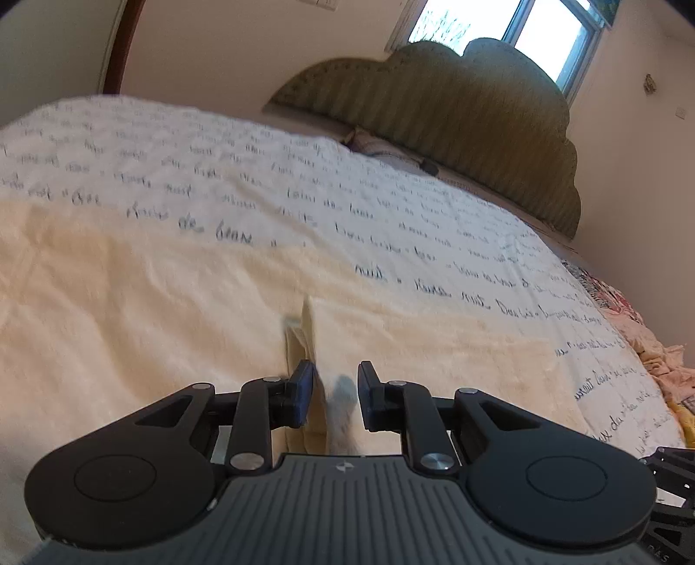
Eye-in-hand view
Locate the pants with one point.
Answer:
152,304
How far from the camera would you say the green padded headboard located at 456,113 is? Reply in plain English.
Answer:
Close to 1.34 m.
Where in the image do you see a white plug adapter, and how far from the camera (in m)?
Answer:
No white plug adapter in view, so I can't say.
